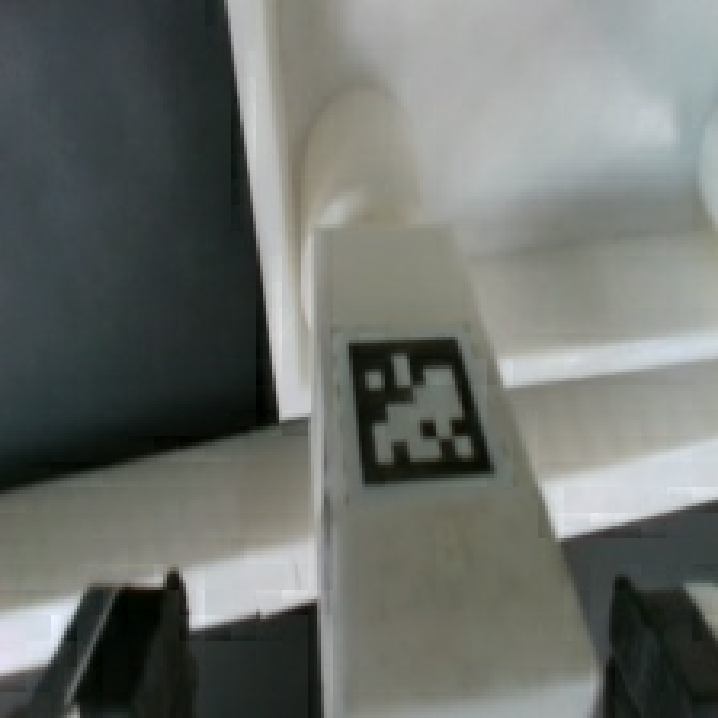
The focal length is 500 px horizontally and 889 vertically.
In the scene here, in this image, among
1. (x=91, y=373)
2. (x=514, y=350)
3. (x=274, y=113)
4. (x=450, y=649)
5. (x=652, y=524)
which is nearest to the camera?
(x=450, y=649)

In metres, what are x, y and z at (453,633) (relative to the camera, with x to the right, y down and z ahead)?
(0.011, 0.019, 0.061)

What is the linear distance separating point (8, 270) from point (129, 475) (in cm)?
5.5

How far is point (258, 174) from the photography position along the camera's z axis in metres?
0.11

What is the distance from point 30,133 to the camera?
0.13m

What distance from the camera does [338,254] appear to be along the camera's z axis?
0.10 metres

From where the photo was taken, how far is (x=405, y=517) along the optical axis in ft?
0.23

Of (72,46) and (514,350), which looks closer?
(72,46)

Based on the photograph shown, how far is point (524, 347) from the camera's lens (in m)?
0.14

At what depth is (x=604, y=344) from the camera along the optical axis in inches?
5.72

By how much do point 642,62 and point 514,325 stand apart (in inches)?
2.03

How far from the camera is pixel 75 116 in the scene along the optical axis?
0.13 m

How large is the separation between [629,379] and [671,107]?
0.168 ft

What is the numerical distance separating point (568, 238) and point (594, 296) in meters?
0.01

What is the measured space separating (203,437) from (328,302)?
10.7cm

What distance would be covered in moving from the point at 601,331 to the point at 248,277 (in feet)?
0.35

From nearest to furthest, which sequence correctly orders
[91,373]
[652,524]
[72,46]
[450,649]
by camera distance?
[450,649], [72,46], [91,373], [652,524]

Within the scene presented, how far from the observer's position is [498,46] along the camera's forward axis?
13.2 cm

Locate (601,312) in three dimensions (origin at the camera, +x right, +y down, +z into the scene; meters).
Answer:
(0.070, -0.007, 0.150)

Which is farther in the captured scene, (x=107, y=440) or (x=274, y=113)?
(x=107, y=440)

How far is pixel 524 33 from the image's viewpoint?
132mm

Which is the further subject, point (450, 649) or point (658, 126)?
point (658, 126)

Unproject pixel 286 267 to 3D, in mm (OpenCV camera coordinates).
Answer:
(-18, -11, 119)
